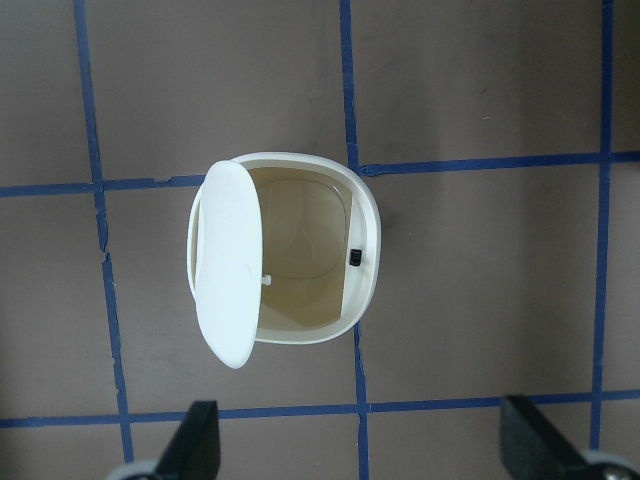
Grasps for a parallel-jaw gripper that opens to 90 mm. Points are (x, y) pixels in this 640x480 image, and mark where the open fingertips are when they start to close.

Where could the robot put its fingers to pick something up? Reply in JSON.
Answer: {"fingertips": [[156, 253], [280, 280]]}

